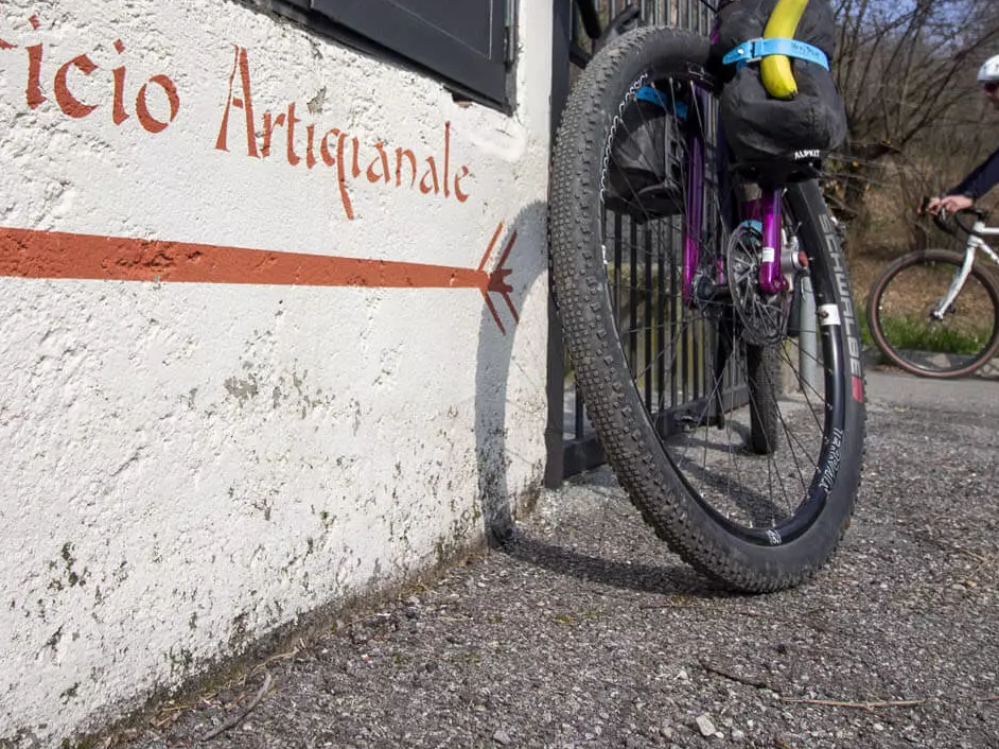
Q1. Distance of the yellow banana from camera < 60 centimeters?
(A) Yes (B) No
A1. B

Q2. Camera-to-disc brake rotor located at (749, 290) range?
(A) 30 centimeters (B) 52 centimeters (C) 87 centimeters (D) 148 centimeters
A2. D

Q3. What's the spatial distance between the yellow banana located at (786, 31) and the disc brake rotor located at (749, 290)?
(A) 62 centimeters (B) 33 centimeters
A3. B

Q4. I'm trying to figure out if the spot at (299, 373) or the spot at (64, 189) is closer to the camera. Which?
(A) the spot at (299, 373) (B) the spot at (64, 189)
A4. B

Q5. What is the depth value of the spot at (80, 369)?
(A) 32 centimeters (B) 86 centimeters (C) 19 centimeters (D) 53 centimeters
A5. B

